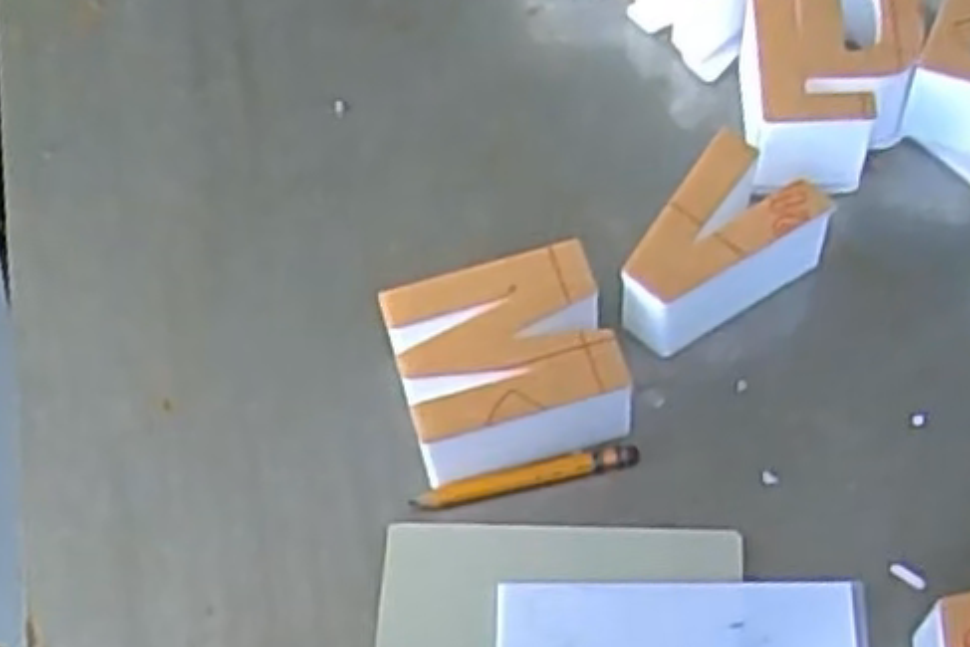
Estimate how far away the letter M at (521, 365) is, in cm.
53.2
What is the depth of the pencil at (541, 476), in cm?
53.1
